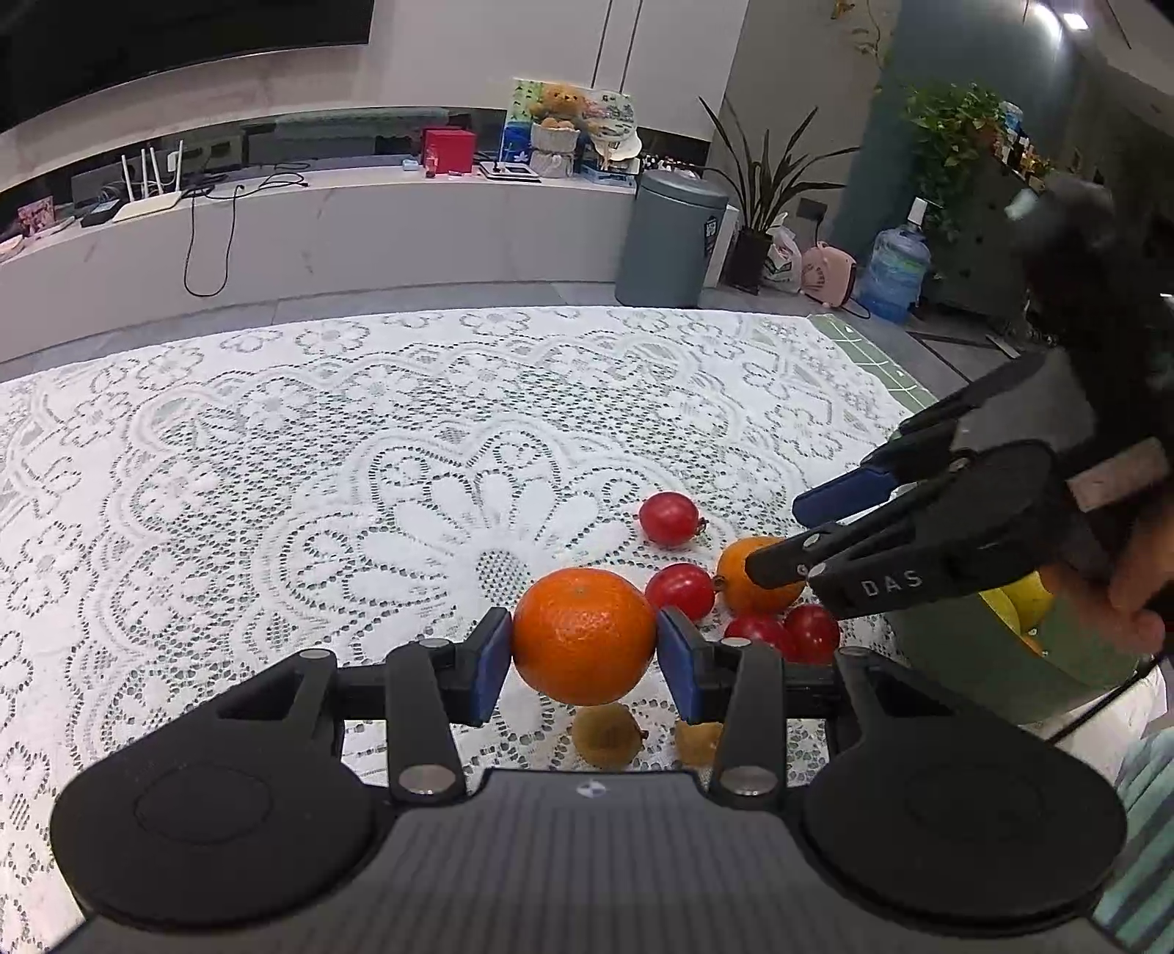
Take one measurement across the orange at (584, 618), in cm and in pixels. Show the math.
Real size ~ 3.7 cm
Edge pixels: (584, 569), (584, 704)
Apparent size = 704 - 569 = 135 px
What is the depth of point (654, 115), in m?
1.53
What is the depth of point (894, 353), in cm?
180.9
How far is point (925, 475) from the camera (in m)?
0.20
